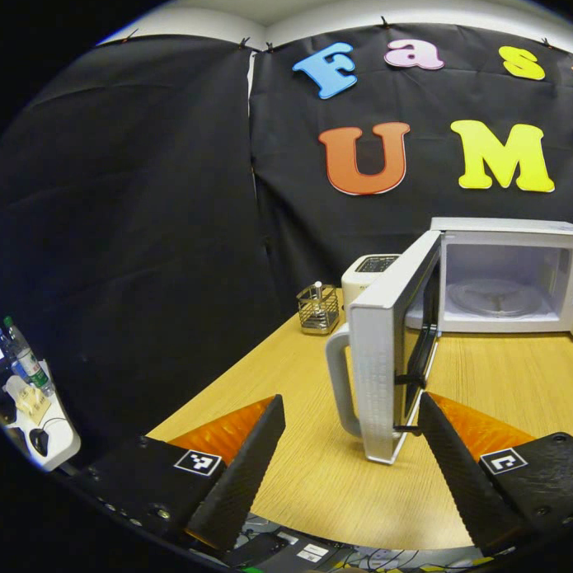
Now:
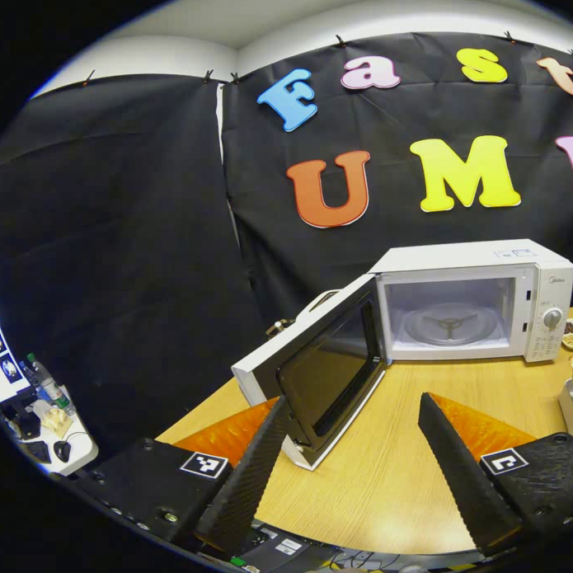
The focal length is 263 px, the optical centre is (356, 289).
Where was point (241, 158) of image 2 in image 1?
[269, 121]
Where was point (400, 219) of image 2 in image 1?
[436, 193]
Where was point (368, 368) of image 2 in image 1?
[426, 336]
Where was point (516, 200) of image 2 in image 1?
[550, 187]
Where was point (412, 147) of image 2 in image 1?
[453, 126]
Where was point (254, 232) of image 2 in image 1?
[276, 195]
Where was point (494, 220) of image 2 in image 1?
[528, 204]
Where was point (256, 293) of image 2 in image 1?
[271, 261]
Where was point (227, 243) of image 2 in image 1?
[246, 206]
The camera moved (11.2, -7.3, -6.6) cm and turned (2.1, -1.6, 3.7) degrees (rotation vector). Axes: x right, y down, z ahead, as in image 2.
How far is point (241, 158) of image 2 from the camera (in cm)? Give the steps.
Match in image 1: (269, 121)
Lens distortion: too large to triangulate
Depth by eye ≈ 85.8 cm
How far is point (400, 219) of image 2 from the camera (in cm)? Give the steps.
Match in image 1: (436, 193)
Lens distortion: too large to triangulate
Depth by eye ≈ 84.4 cm
